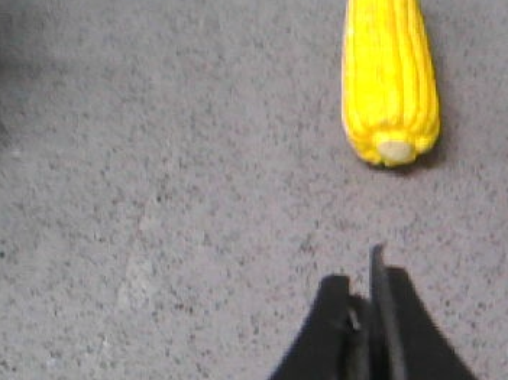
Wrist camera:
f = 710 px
Q1. How far is the corn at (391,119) beyond where the jaws currently end, along the gripper axis, in inches? Return JSON.
A1. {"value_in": 9.3}

Q2. am I lined up on the corn to within 0.9 inches
Return JSON.
A2. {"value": false}

